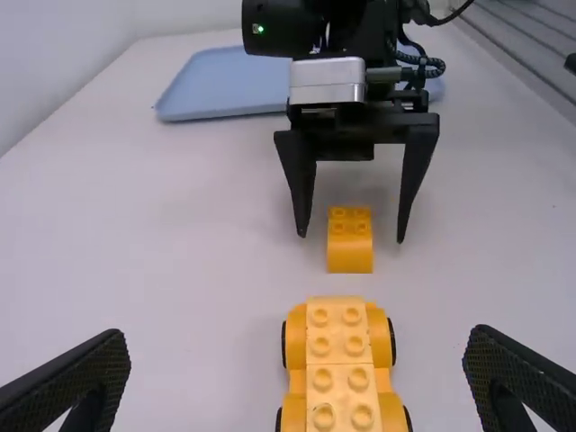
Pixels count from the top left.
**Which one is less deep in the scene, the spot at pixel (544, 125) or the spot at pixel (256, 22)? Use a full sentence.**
Comparing the spot at pixel (544, 125) and the spot at pixel (256, 22), the smaller distance from the camera belongs to the spot at pixel (256, 22).

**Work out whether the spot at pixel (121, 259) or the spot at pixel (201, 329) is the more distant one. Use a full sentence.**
Measured from the camera, the farther of the spot at pixel (121, 259) and the spot at pixel (201, 329) is the spot at pixel (121, 259).

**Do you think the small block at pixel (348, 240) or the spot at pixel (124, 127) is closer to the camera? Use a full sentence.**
Of the small block at pixel (348, 240) and the spot at pixel (124, 127), nearest the camera position is the small block at pixel (348, 240).

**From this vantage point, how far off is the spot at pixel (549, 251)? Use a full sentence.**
Looking through the camera, the spot at pixel (549, 251) is about 251 mm away.

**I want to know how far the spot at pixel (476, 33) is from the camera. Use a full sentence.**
The z-distance from the camera to the spot at pixel (476, 33) is 589 mm.

